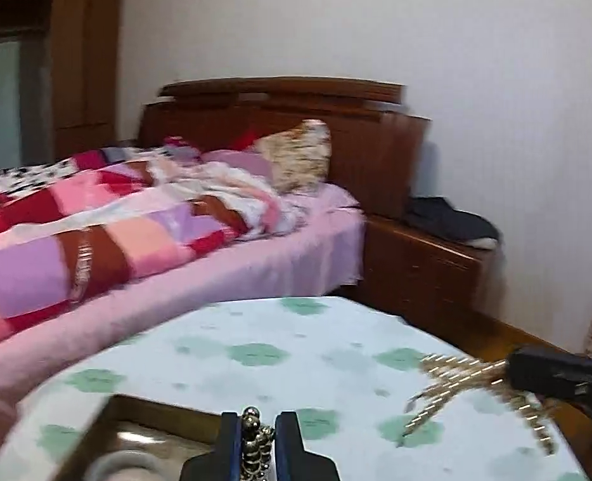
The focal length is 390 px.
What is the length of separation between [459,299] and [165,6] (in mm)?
2926

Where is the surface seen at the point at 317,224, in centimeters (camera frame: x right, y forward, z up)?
(8.5, 151.1, 6.3)

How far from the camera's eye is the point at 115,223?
991 mm

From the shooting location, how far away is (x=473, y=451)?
1.064 feet

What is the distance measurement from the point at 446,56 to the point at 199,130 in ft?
4.864

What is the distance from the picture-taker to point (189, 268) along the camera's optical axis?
3.371 ft

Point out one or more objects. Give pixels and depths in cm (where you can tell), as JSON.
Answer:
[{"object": "patchwork quilt", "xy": [47, 266], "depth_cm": 73.9}, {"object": "silver bead chain", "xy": [253, 459]}, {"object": "wooden nightstand", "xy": [427, 266], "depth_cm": 149.8}, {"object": "blurred strand", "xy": [452, 386]}, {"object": "open metal tin", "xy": [149, 415], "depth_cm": 30.3}]

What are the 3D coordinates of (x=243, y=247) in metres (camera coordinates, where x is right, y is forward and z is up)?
(-0.162, 1.209, -0.022)

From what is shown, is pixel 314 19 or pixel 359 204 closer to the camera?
pixel 359 204

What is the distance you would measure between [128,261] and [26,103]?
316.8 cm

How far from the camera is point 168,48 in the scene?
2.669 m

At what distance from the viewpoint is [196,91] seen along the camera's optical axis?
7.889 ft

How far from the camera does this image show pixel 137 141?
2.684 metres

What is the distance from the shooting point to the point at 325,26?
192.5 cm

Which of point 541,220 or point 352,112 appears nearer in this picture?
point 541,220

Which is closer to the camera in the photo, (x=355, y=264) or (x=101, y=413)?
(x=101, y=413)

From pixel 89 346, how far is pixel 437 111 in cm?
169.8

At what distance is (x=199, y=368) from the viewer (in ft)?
1.342
